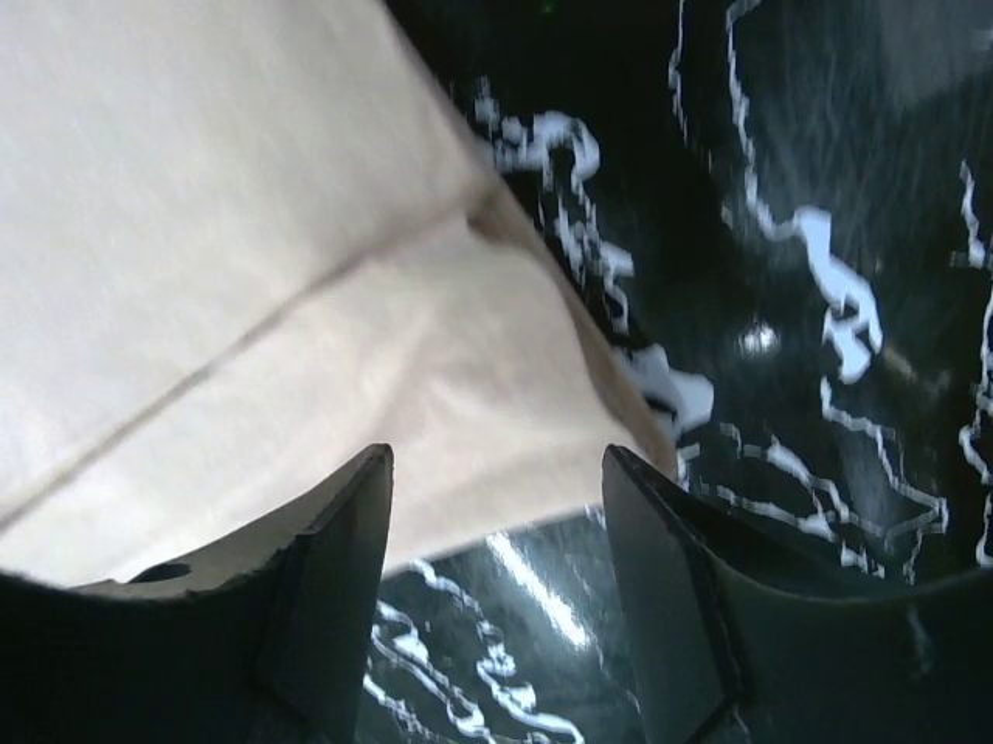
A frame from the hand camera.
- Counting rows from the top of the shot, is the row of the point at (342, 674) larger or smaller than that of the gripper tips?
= larger
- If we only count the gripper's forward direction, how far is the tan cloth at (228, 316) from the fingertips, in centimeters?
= 5.4
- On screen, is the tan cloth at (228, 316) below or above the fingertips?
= above
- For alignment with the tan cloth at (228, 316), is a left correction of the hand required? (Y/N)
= Y
